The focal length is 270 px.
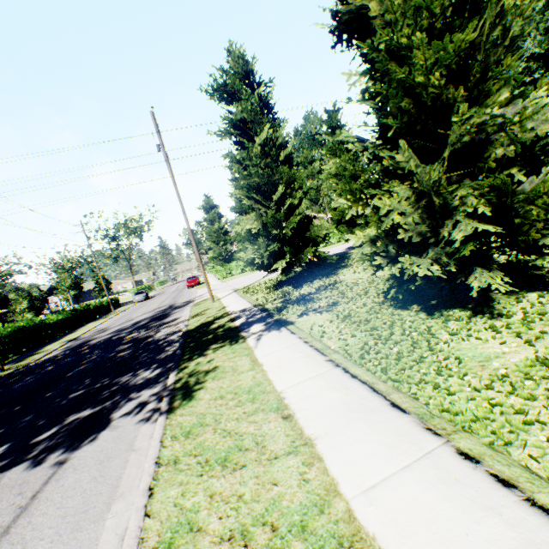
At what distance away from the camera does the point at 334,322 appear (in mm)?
7316

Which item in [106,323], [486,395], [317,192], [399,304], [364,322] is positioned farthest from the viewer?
[317,192]

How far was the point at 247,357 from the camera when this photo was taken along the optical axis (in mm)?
6543

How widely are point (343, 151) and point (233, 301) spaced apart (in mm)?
16453

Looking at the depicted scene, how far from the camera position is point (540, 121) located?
413 centimetres

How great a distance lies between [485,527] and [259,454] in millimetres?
2203

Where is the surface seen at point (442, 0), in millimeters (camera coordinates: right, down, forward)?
(2546, -4161, 4168)

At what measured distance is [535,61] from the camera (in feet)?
122

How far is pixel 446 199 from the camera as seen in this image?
490 centimetres

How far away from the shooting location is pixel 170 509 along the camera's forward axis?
292 centimetres

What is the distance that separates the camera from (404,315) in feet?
20.9

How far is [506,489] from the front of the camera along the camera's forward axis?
2.18 m

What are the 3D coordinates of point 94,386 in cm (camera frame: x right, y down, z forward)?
(-531, 331, 811)

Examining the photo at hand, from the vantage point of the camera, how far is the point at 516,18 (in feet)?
14.6

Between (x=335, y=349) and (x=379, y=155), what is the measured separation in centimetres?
424

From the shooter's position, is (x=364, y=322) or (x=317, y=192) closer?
(x=364, y=322)

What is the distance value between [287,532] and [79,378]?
32.6ft

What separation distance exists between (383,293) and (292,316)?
299 centimetres

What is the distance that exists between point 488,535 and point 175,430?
3.99 meters

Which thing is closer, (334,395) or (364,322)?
(334,395)

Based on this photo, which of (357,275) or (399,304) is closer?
(399,304)

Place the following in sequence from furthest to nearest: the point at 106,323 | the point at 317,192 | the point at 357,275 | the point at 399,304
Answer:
the point at 317,192 > the point at 106,323 > the point at 357,275 > the point at 399,304

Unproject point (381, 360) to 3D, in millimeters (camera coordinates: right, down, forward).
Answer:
(1818, 1467, 4672)
